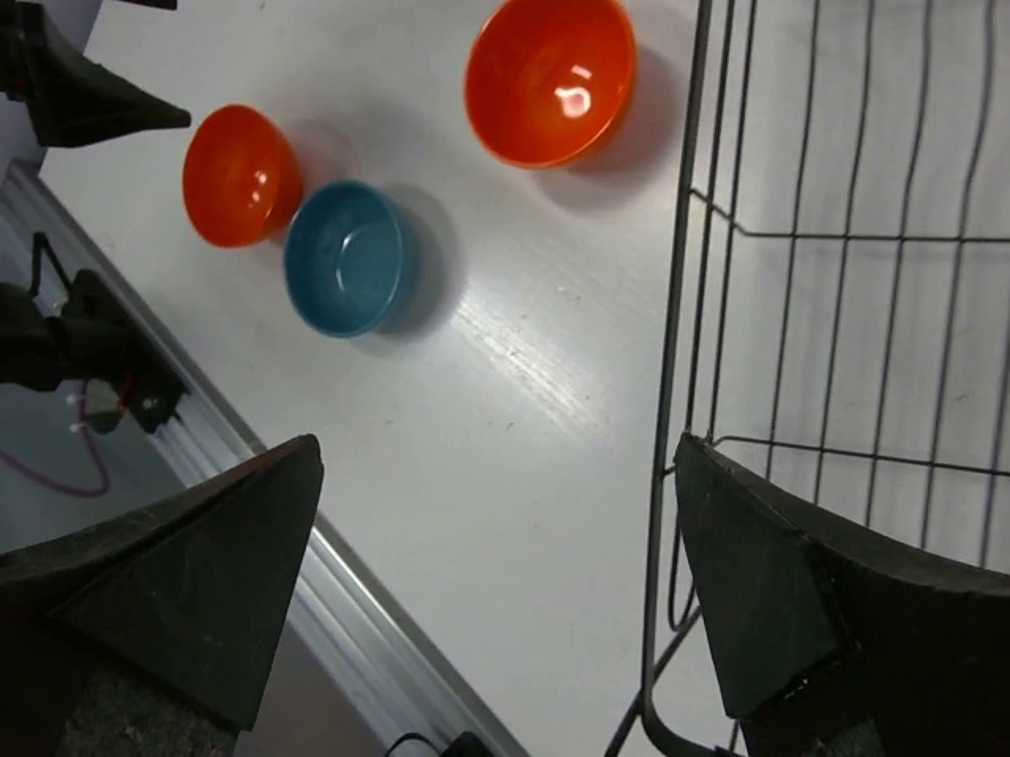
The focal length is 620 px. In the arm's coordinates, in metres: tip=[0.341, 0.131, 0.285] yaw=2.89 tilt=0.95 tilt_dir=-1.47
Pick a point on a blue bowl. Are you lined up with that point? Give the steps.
Blue bowl: at (349, 259)
Spot straight below the gripper: (697, 401)
Offset right in the picture: about -0.275 m
Offset up in the picture: about 0.109 m
Picture right, in the arm's axes = (cos(yaw), sin(yaw)) = (cos(2.89), sin(2.89)) = (-0.969, 0.249)
Picture up, in the arm's axes = (-sin(yaw), cos(yaw)) = (-0.249, -0.969)
Move = offset right * picture right + offset up * picture up = -0.275 * (-0.969, 0.249) + 0.109 * (-0.249, -0.969) = (0.239, -0.174) m
New position = tip + move = (0.341, 0.131) + (0.239, -0.174) = (0.580, -0.043) m
Length of the move = sqrt(0.239^2 + (-0.174)^2) = 0.296 m
Lined up (within 0.02 m)? 0.296 >= 0.02, so no
